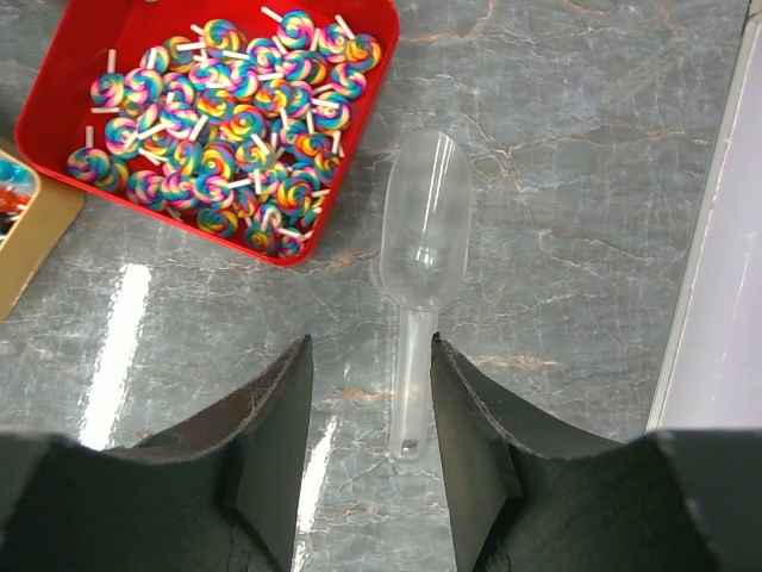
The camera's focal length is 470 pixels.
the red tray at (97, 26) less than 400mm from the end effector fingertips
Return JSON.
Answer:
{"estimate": true}
